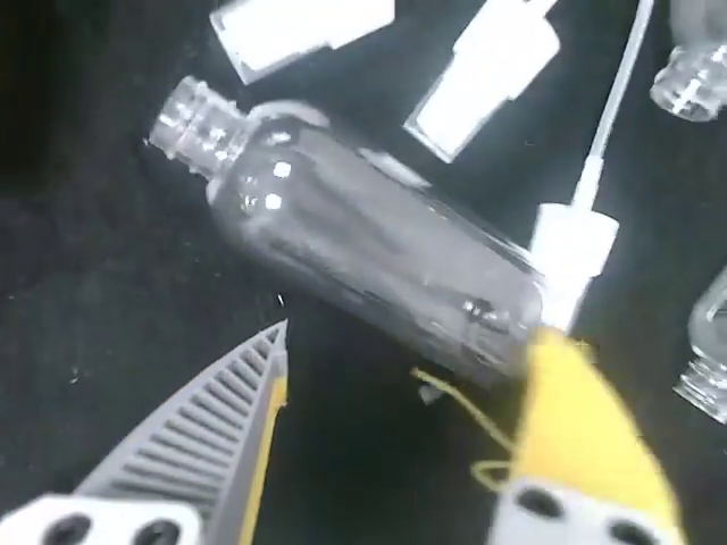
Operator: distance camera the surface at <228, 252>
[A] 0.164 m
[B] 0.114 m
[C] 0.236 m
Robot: A
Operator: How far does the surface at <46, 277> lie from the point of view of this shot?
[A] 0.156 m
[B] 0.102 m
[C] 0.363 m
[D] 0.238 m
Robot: A
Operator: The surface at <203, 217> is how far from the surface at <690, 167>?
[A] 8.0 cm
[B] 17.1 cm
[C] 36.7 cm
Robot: B
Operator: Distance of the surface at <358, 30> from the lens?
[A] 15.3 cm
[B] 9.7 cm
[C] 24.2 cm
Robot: A
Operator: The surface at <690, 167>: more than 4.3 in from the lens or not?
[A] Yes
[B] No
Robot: A
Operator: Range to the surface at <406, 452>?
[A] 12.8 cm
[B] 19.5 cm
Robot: B
